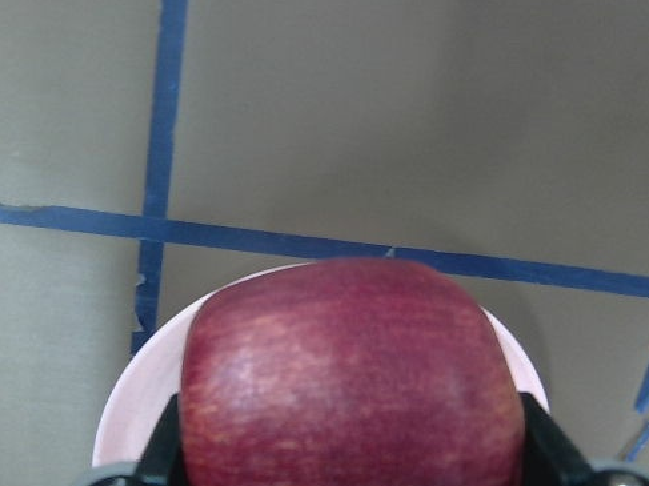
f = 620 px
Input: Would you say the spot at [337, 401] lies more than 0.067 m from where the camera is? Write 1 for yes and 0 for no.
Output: 1
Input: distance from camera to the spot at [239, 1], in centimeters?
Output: 24 cm
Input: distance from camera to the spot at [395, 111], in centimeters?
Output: 26 cm
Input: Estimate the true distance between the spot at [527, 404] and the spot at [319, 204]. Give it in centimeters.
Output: 14 cm
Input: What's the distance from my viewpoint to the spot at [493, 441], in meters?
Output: 0.11 m
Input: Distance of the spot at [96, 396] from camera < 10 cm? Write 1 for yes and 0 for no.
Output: 0
